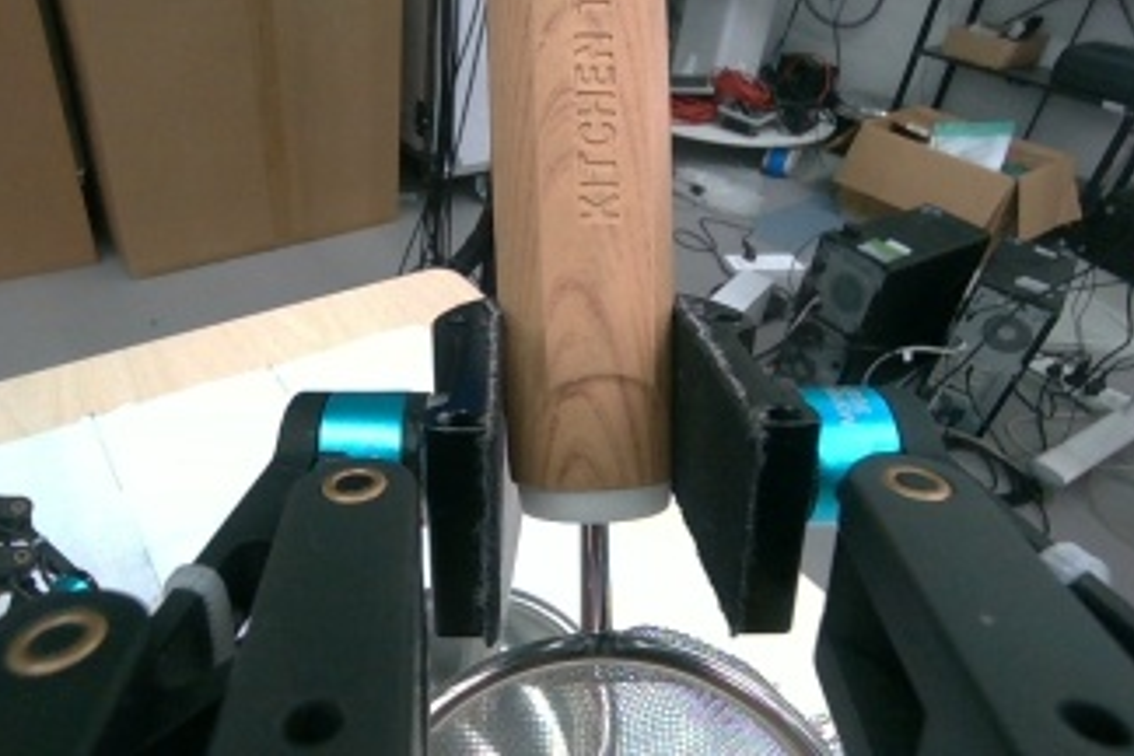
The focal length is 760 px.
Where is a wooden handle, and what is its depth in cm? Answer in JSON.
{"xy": [582, 134], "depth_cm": 9.6}
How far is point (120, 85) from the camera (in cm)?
160.1
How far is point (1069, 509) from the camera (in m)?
1.510
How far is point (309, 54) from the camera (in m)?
1.813
